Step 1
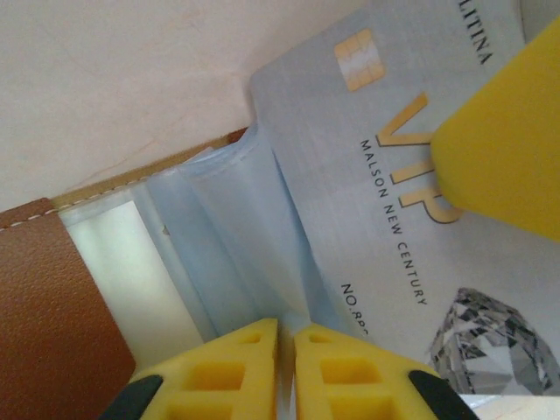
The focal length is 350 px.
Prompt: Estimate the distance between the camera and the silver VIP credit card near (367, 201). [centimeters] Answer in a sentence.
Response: By my estimate, the silver VIP credit card near (367, 201) is 7.8cm from the camera.

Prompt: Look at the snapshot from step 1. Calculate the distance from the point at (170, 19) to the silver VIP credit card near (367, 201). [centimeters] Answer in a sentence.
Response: A straight line from the point at (170, 19) to the silver VIP credit card near (367, 201) would be 6.6cm long.

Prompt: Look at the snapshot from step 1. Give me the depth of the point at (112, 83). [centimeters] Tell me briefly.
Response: The point at (112, 83) lies at roughly 8.3cm from the camera.

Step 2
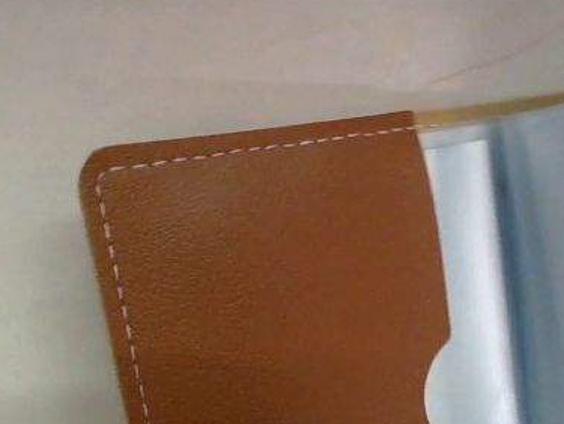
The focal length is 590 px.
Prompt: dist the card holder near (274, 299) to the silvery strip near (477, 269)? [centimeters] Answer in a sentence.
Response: A string stretched from the card holder near (274, 299) to the silvery strip near (477, 269) would measure 3.7cm.

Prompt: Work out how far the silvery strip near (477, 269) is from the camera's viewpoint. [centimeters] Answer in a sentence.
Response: In this image, the depth of the silvery strip near (477, 269) is roughly 10.2cm.

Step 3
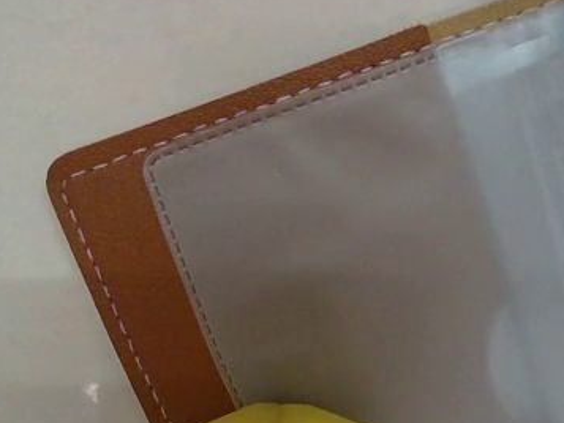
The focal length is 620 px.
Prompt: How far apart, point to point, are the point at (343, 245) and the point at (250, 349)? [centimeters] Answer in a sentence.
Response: From the point at (343, 245) to the point at (250, 349) it is 2.1cm.

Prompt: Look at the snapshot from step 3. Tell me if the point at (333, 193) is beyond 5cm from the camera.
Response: Yes.

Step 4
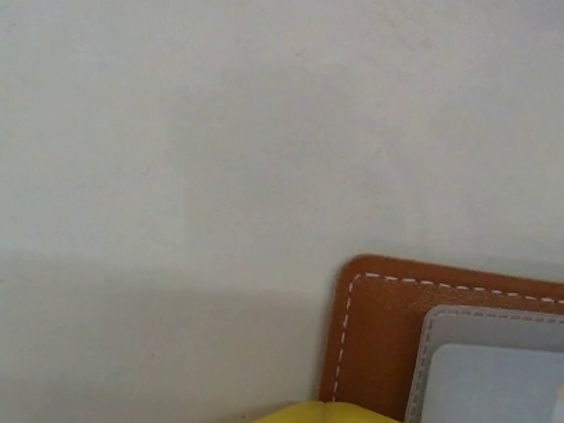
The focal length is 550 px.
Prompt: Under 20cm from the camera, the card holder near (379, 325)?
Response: Yes.

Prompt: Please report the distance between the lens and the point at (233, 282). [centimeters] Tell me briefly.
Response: The point at (233, 282) sits 8.8cm from the camera.

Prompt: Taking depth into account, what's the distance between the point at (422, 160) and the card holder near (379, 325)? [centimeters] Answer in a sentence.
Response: The Euclidean distance from the point at (422, 160) to the card holder near (379, 325) measures 2.7cm.

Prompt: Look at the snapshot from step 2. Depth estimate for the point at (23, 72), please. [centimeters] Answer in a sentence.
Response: The point at (23, 72) has a depth from the camera of 10.2cm.

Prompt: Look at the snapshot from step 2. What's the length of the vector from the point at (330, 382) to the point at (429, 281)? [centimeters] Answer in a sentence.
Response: Taking depth into account, the point at (330, 382) and the point at (429, 281) are 2.4cm apart.

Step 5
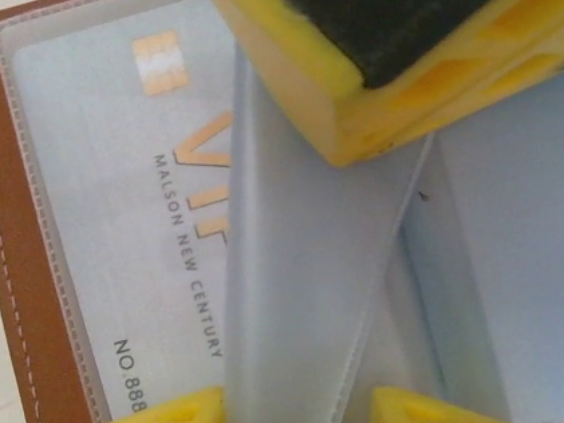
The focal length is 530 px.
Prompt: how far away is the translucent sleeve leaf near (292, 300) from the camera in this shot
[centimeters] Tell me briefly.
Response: The depth of the translucent sleeve leaf near (292, 300) is 9.1cm.

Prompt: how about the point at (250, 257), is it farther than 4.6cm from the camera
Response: Yes.

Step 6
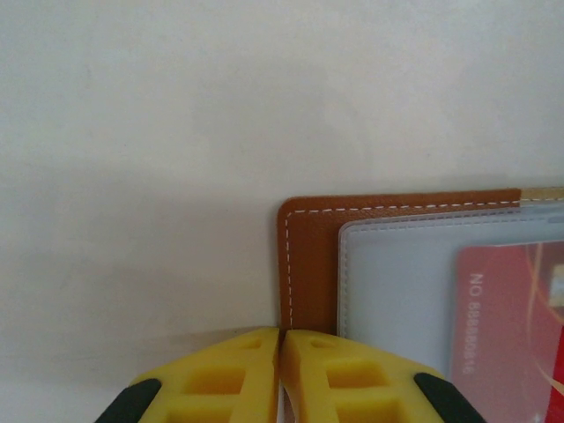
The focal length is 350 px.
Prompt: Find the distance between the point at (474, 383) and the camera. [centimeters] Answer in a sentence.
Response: Seen from the camera, the point at (474, 383) lies at a depth of 8.8cm.

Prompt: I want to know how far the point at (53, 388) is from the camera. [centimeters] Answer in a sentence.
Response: The point at (53, 388) has a depth from the camera of 8.5cm.

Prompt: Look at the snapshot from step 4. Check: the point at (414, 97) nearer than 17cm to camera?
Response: Yes.

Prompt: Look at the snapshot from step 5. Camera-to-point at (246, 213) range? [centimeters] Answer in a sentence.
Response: The distance between the lens and the point at (246, 213) is 9.2cm.

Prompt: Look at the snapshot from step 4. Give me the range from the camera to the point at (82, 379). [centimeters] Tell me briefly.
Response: The point at (82, 379) appears at a camera distance of 8.9cm.

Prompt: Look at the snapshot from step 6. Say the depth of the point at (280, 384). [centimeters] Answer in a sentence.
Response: The distance between the lens and the point at (280, 384) is 8.5cm.

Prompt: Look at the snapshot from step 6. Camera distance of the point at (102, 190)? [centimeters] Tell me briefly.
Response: The scene depth at the point at (102, 190) is 7.2cm.

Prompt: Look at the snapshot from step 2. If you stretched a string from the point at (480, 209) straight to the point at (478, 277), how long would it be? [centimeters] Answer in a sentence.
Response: Going straight from the point at (480, 209) to the point at (478, 277) covers 1.2cm.

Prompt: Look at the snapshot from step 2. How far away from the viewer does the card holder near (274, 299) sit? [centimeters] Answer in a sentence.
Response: The distance between the lens and the card holder near (274, 299) is 9.2cm.

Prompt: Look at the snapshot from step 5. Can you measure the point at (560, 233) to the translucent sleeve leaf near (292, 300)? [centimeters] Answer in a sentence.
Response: In the real scene, the point at (560, 233) and the translucent sleeve leaf near (292, 300) are separated by 5.2cm, point to point.

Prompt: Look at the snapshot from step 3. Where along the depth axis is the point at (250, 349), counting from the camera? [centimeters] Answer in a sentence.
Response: The estimated depth of the point at (250, 349) from the camera is 9.4cm.

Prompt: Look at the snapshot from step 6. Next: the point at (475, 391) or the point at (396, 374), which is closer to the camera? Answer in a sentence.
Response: Comparing the point at (475, 391) and the point at (396, 374), the smaller distance from the camera belongs to the point at (396, 374).

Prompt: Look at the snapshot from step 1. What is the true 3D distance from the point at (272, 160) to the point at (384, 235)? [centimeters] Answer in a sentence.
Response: Going straight from the point at (272, 160) to the point at (384, 235) covers 3.4cm.

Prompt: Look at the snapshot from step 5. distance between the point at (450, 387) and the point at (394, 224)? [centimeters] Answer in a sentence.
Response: In the real scene, the point at (450, 387) and the point at (394, 224) are separated by 3.3cm, point to point.

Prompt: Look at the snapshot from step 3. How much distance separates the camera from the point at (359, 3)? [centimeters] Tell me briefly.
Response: The point at (359, 3) lies at roughly 8.6cm from the camera.

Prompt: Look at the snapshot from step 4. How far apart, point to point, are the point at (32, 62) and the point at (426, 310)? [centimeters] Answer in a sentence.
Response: The distance of the point at (32, 62) from the point at (426, 310) is about 7.1cm.

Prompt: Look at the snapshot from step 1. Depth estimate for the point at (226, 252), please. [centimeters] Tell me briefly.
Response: From the lens, the point at (226, 252) is about 9.2cm away.

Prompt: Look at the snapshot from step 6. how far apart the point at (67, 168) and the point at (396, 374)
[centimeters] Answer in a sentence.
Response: The distance of the point at (67, 168) from the point at (396, 374) is about 7.6cm.

